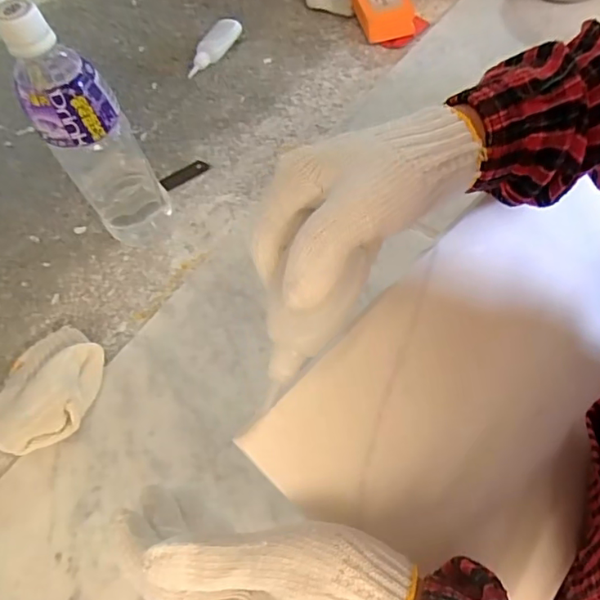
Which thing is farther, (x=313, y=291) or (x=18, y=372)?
(x=18, y=372)

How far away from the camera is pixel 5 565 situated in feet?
1.223

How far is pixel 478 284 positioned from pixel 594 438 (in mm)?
166

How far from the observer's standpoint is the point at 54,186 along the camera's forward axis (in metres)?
0.597

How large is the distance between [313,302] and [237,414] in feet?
0.631

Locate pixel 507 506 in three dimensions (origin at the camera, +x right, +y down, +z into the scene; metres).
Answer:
(0.159, 0.158, 0.355)

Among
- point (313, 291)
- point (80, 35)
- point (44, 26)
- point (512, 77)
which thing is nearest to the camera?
point (313, 291)

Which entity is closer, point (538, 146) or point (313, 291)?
point (313, 291)

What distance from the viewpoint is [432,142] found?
0.835 feet

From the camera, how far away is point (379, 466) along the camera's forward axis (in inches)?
11.63

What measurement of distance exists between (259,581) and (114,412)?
23.4cm

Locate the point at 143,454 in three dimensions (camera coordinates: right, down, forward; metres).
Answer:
(-0.118, 0.122, 0.402)

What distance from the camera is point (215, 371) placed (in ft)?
1.424

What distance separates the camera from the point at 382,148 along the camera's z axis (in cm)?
25.0

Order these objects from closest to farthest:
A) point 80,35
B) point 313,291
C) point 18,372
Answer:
point 313,291
point 18,372
point 80,35

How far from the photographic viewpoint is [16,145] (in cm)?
64.5

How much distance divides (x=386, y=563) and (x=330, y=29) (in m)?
0.656

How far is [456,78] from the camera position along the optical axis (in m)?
0.602

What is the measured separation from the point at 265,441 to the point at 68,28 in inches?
28.70

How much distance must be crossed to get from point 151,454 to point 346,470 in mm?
184

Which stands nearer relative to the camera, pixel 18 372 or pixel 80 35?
pixel 18 372

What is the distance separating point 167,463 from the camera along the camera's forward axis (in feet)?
1.294

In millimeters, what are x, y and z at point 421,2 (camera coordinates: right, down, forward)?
(165, -385, 689)
